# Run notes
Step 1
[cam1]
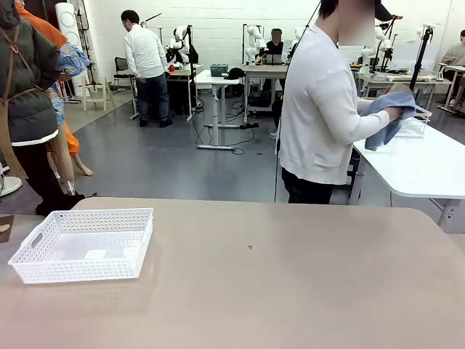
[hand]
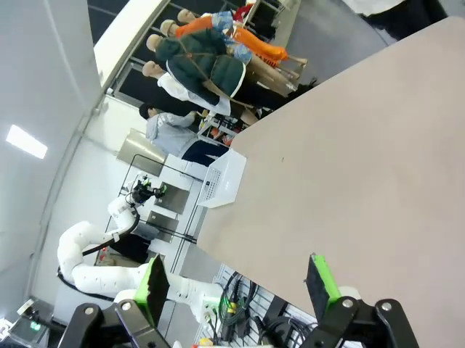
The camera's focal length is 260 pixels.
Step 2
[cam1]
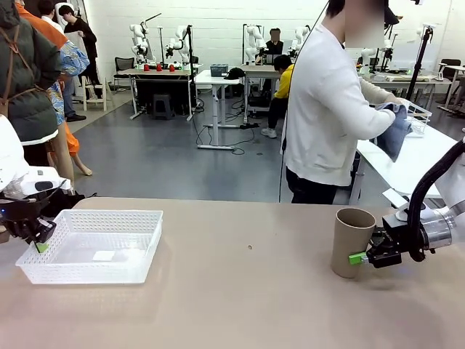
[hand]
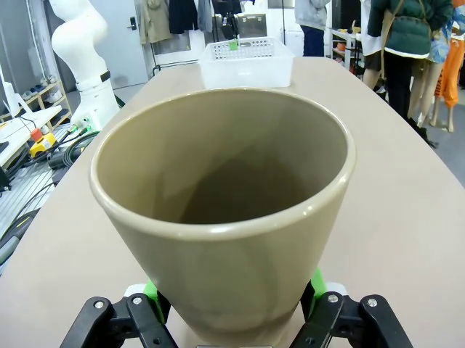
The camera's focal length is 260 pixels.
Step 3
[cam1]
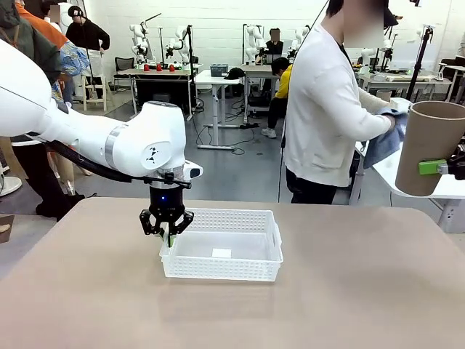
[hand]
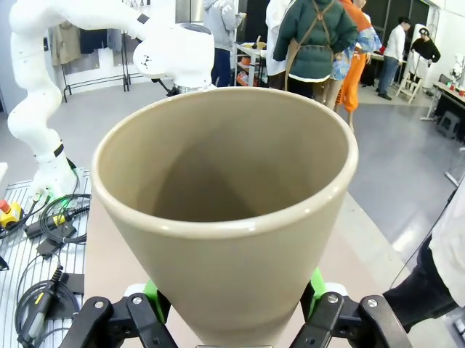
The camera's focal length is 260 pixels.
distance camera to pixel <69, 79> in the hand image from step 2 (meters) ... 3.8
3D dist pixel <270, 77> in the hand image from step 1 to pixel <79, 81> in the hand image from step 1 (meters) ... 2.4
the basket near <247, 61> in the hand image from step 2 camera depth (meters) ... 0.5
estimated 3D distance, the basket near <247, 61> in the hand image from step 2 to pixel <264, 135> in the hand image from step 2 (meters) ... 0.5
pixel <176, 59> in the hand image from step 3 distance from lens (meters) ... 0.5
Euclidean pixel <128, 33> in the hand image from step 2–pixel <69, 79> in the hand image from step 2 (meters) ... 1.6
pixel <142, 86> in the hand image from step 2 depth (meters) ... 3.5
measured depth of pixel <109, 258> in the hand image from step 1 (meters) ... 3.7
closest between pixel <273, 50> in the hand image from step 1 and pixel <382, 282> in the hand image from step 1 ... pixel <382, 282> in the hand image from step 1
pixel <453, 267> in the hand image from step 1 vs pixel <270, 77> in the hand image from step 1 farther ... pixel <270, 77> in the hand image from step 1
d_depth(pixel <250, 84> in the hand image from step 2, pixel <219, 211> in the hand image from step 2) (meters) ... 0.4
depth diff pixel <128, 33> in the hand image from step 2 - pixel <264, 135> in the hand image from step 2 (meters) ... 3.0
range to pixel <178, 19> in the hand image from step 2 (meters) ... 3.1
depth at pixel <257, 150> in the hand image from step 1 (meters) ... 1.0
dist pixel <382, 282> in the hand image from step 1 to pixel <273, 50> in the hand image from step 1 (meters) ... 3.1
